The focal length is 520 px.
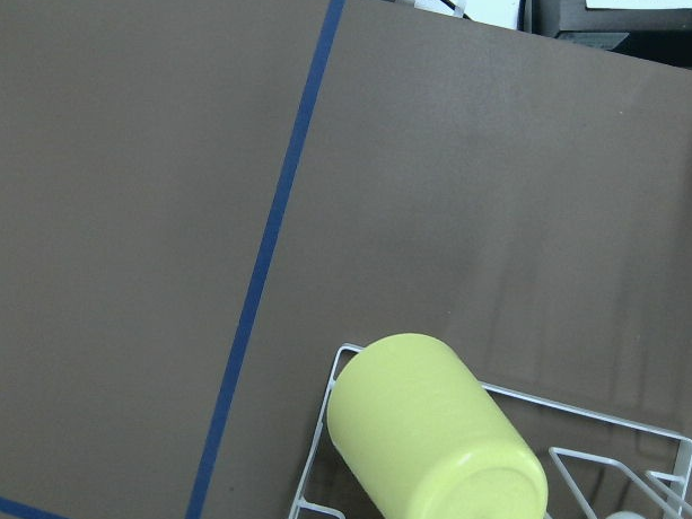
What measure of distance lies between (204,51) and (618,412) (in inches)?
14.37

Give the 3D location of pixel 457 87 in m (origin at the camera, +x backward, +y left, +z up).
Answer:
(-0.348, -0.075, 0.115)

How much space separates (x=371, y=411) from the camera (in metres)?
0.22

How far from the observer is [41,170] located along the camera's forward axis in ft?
1.19

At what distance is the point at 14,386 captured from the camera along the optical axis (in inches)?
14.15

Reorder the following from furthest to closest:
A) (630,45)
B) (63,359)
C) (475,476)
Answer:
(630,45) → (63,359) → (475,476)

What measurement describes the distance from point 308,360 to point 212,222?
0.11m

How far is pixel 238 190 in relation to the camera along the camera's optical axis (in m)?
0.35

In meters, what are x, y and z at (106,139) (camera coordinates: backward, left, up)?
(-0.361, 0.166, 0.084)

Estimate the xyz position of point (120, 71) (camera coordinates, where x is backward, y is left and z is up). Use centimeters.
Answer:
(-36.2, 15.8, 13.1)

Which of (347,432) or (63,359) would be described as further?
(63,359)

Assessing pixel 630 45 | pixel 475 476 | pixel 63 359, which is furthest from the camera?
pixel 630 45

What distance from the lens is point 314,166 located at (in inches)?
13.87

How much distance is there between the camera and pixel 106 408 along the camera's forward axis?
35.5 cm

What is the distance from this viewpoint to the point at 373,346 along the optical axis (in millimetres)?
251

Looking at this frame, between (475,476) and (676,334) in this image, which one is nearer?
(475,476)

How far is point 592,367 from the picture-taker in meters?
0.34

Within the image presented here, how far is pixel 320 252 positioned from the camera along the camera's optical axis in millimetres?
350

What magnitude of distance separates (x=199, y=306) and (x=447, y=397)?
0.665 feet

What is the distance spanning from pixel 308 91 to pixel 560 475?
0.30 meters

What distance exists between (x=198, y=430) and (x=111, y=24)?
0.29 metres

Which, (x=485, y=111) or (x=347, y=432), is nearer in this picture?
(x=347, y=432)

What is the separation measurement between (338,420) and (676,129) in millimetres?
288
